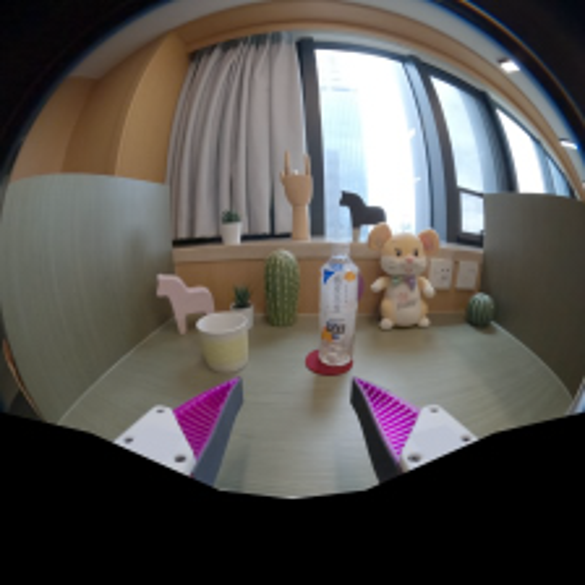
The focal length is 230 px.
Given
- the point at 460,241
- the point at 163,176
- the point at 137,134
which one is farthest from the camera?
the point at 460,241

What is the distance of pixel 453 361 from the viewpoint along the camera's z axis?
1.184 ft

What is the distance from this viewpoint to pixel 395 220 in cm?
117.8

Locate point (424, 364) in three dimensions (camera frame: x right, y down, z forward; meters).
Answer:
(0.254, 0.141, 0.373)

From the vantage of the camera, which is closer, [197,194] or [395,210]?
[197,194]

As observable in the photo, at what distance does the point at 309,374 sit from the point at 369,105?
4.761 ft

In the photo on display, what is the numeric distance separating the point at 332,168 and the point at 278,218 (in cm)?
51.5

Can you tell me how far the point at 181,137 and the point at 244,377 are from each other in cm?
109.4

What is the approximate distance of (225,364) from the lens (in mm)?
376

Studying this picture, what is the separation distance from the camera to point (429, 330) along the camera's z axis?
0.504 metres

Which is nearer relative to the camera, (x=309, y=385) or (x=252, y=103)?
(x=309, y=385)

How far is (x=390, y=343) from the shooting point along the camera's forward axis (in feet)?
1.535

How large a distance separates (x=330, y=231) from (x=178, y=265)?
823 mm

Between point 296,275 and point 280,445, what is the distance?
386 millimetres

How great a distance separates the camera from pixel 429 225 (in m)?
1.175

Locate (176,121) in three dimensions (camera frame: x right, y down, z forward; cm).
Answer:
(-59.3, -86.3, 78.4)

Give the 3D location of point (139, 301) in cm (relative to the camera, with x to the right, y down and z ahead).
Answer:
(-38.1, 2.5, 47.4)

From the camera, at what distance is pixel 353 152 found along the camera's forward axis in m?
1.062

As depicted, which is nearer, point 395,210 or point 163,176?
point 163,176

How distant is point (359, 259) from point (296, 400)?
0.411 metres

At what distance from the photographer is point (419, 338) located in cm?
47.4

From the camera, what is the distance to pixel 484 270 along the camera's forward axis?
0.547 metres

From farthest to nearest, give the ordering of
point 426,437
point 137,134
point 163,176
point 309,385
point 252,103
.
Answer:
point 163,176, point 252,103, point 137,134, point 309,385, point 426,437
